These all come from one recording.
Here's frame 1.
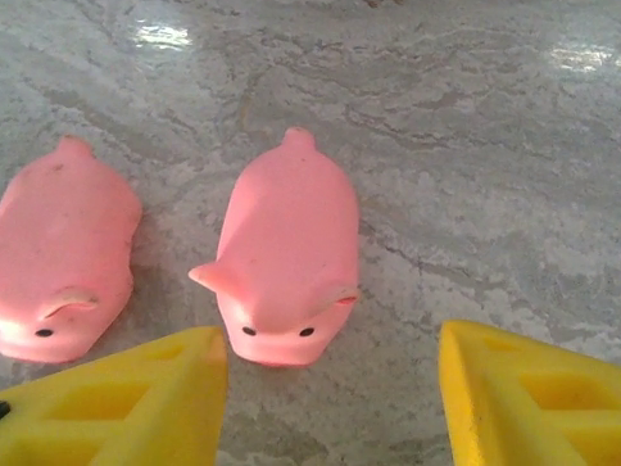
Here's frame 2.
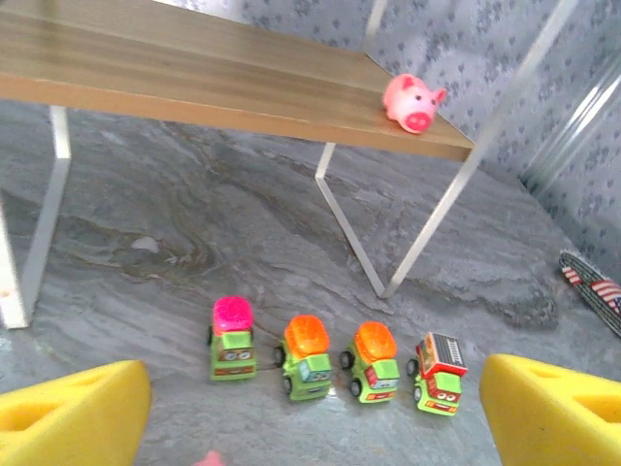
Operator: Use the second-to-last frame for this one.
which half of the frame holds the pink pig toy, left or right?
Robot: left
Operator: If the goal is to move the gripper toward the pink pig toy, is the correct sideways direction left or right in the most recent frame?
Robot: right
